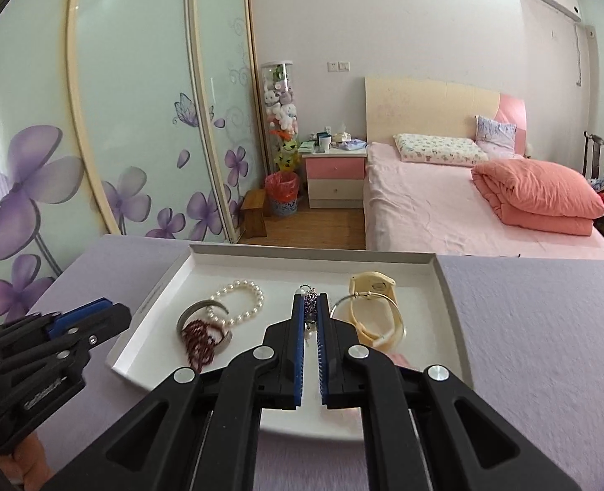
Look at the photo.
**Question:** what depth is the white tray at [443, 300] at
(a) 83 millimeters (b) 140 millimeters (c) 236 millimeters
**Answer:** c

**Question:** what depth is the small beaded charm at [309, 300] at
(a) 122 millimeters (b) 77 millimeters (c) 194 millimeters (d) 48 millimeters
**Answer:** a

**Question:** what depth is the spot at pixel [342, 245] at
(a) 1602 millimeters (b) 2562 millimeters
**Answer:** a

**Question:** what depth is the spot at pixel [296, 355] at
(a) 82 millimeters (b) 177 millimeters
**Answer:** a

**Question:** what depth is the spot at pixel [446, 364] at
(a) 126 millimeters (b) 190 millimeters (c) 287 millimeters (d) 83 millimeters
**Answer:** b

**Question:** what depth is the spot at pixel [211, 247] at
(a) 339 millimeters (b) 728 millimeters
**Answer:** a

